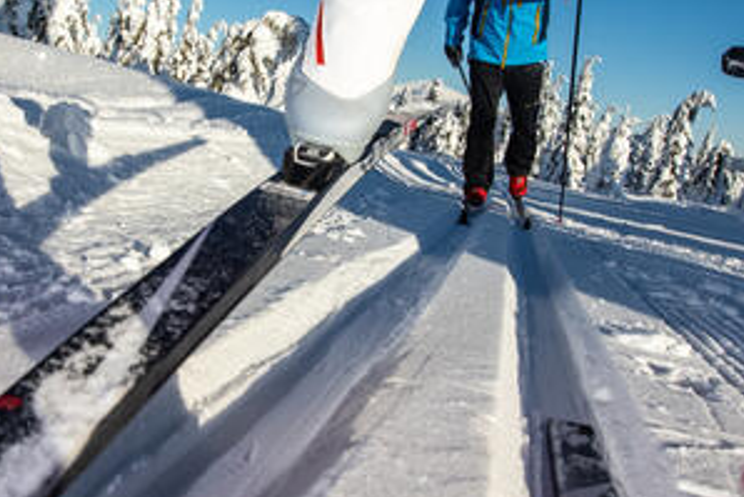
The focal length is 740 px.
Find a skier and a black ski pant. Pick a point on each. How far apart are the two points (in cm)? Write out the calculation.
Skier: at (510, 31), depth ≈ 373.4 cm
Black ski pant: at (490, 113), depth ≈ 399.3 cm
Offset across the image ≈ 36.6 cm
Depth offset = 399.3 - 373.4 = 25.9 cm
Distance = √(offset across the image² + depth offset²) = √(36.6² + 25.9²) = 44.8 cm
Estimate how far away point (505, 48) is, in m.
3.773
